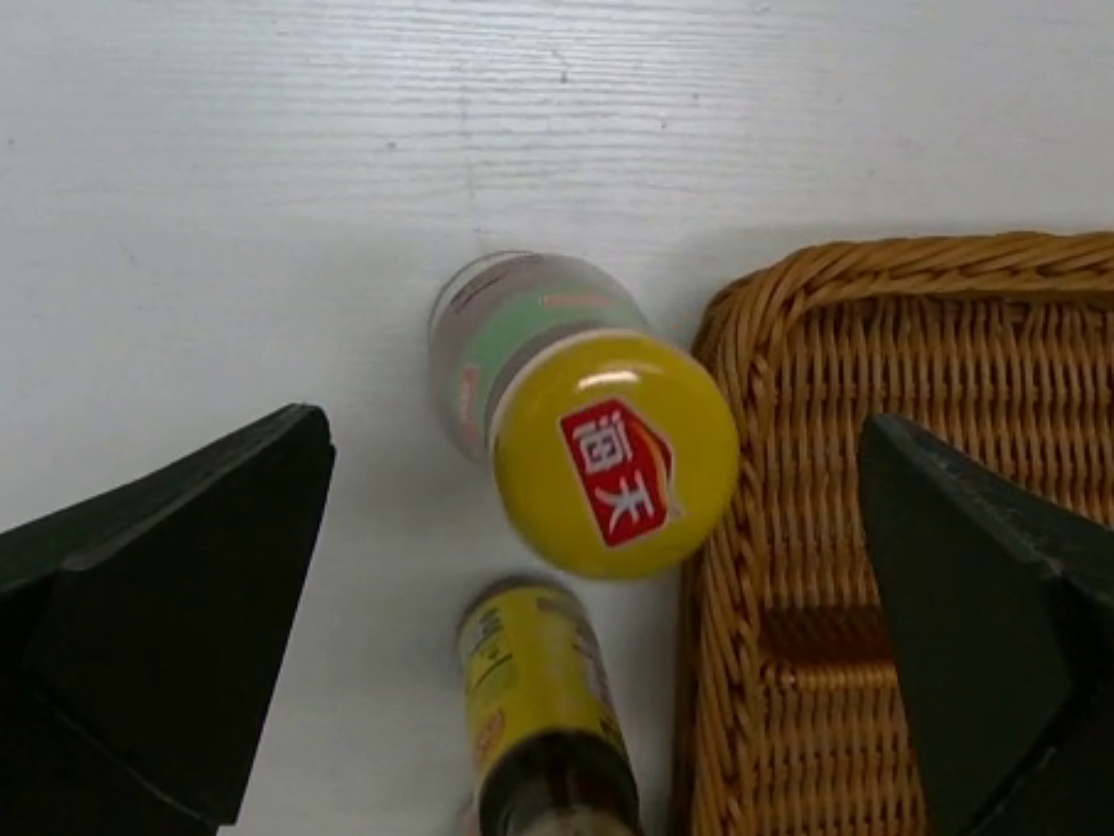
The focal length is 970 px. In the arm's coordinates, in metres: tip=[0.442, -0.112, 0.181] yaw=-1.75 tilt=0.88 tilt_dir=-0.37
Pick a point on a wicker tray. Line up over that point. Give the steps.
Wicker tray: pixel (1061, 357)
Going straight down, the gripper lands at: (588, 432)
Offset right in the picture ≈ 0.196 m
Offset up in the picture ≈ 0.000 m
Picture right, in the arm's axes = (cos(yaw), sin(yaw)) = (cos(-1.75), sin(-1.75)) = (-0.178, -0.984)
Picture up, in the arm's axes = (-sin(yaw), cos(yaw)) = (0.984, -0.178)
Move = offset right · picture right + offset up · picture up = 0.196 · (-0.178, -0.984) + 0.000 · (0.984, -0.178) = (-0.035, -0.193) m
New position = tip + move = (0.442, -0.112) + (-0.035, -0.193) = (0.407, -0.305) m
Length of the move = √((-0.035)² + (-0.193)²) = 0.196 m
Lined up already (within 0.02 m)? 0.196 ≥ 0.02, so no
